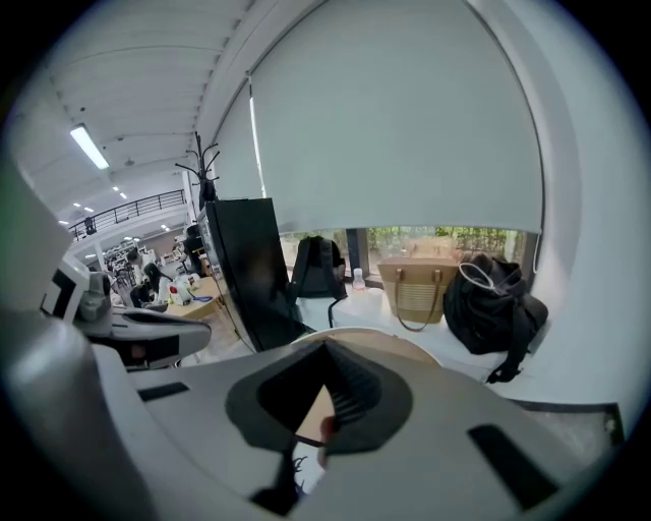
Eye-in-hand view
[request] Can you tell how far the surface at (x=361, y=312) is from the camera in mm?
[reply] around 747 mm
[request] From the surface at (x=361, y=312), how far is the surface at (x=252, y=329) in mm?
[reply] around 640 mm
[request] What depth does the camera see the surface at (x=307, y=283) at in mm?
[reply] around 920 mm
[request] Tell me how far into the scene the surface at (x=371, y=304) sits, measured from the camera. [mm]
[reply] around 730 mm
[request] For this image, determine the depth of the surface at (x=202, y=145). [mm]
[reply] around 1792 mm
[request] What is the distance between the camera and the surface at (x=324, y=276) in mm?
[reply] around 892 mm
[request] How far off is the surface at (x=448, y=161) from whoever took this picture in mm?
[reply] around 430 mm
